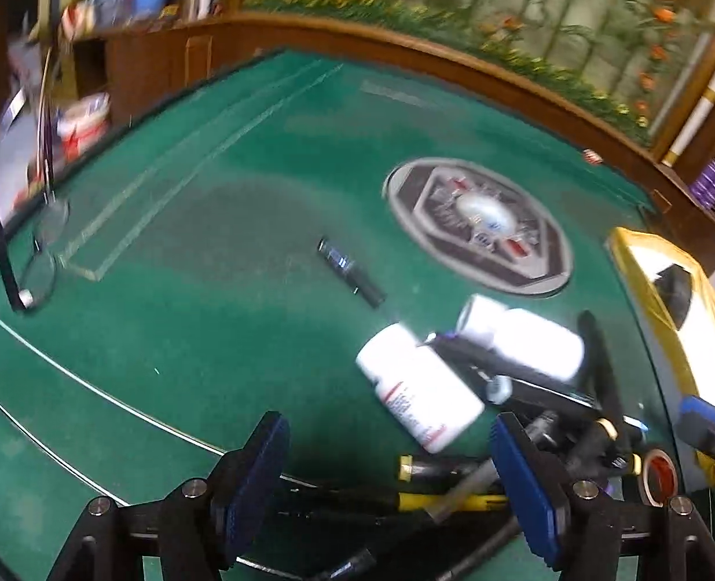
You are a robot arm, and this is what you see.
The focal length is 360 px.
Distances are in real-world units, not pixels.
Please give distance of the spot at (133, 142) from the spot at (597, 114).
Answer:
146.2 centimetres.
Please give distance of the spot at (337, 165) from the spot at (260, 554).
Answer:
29.7 centimetres.
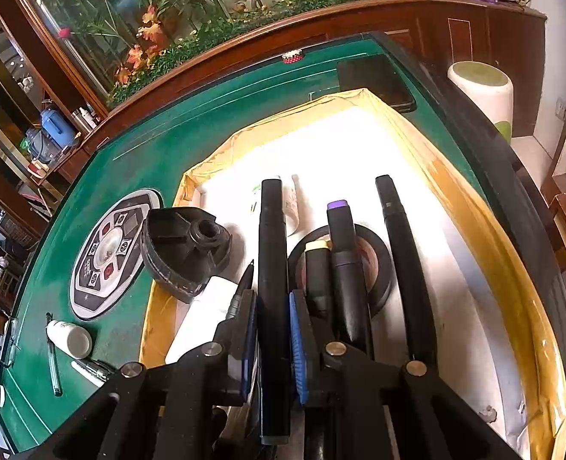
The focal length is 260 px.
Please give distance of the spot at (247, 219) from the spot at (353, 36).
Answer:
44.7 centimetres.
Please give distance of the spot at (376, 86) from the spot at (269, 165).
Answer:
17.0 centimetres.
